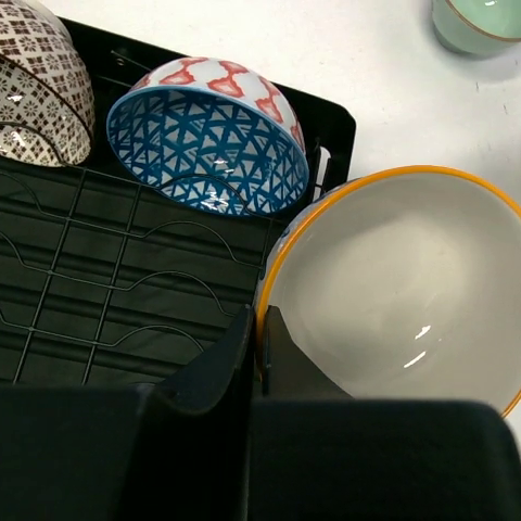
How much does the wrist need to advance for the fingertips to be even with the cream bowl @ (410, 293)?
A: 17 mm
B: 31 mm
B
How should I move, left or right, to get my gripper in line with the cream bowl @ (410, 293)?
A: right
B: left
A
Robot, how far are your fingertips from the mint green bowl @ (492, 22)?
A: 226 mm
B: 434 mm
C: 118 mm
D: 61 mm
B
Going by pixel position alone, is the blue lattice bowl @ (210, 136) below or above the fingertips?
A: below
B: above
B
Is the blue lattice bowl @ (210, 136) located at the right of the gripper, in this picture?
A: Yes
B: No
B
